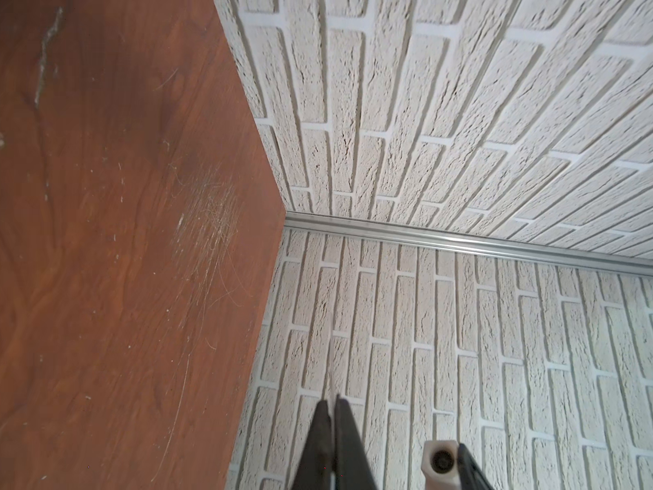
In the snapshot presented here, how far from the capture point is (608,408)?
0.53 metres

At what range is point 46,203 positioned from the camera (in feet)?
0.52

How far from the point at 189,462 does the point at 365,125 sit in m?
0.50

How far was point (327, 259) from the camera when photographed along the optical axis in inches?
26.48

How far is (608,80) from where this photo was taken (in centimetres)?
29.8

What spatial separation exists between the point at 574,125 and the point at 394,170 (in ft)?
0.81

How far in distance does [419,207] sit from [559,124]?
0.869 feet

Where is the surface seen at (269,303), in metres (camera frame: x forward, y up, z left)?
(0.645, -0.129, 0.132)

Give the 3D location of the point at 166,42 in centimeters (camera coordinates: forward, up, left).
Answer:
(23.5, 15.6, 13.1)

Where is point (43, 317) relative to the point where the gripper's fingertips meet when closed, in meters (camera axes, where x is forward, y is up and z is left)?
(0.070, 0.013, 0.168)

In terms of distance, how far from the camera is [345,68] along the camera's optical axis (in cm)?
34.4

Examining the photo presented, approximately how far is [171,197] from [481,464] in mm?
666

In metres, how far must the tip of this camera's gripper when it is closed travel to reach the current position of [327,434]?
0.02

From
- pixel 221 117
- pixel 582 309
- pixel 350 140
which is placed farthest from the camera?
pixel 582 309

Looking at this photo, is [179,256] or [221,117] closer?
[179,256]

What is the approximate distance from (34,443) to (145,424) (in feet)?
0.35

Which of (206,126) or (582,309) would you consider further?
(582,309)

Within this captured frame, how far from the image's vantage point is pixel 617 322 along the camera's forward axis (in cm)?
59.3

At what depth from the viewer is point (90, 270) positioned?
0.19 m

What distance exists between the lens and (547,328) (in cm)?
59.5

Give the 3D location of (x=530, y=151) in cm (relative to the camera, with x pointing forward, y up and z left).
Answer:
(40.1, 13.0, -30.4)

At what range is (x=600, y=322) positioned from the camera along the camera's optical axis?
59.4cm

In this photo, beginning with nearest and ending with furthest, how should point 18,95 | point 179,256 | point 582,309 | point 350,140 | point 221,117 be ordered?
point 18,95, point 179,256, point 221,117, point 350,140, point 582,309

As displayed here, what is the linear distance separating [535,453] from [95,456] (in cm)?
69.6

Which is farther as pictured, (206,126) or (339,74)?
(339,74)

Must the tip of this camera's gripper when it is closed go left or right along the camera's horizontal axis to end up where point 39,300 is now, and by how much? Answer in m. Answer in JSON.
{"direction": "left", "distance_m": 0.167}

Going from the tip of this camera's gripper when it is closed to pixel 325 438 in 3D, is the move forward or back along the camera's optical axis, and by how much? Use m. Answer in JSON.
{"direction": "back", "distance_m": 0.022}
